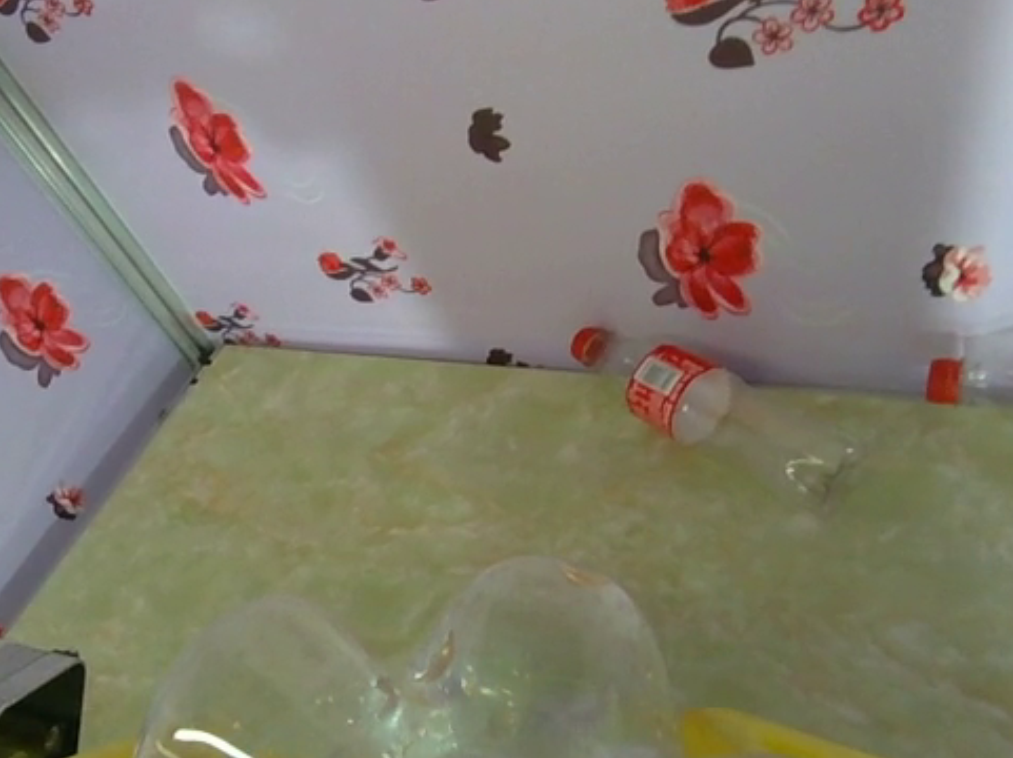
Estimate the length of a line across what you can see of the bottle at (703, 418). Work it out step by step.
Physical size ≈ 5.9 cm
Edge pixels: (689, 444), (729, 372)
Size in pixels = √((729 − 689)² + (444 − 372)²) = 82 px
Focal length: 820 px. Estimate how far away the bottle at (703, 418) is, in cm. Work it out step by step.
Distance from the camera = focal length × physical size ÷ size in pixels = 820 × 5.9 ÷ 82 = 59.0 cm
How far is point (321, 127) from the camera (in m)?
0.645
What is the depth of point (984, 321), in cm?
53.0
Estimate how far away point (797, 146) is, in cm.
49.4
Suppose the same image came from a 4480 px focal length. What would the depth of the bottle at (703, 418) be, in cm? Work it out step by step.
Distance from the camera = focal length × physical size ÷ size in pixels = 4480 × 5.9 ÷ 82 = 322.3 cm
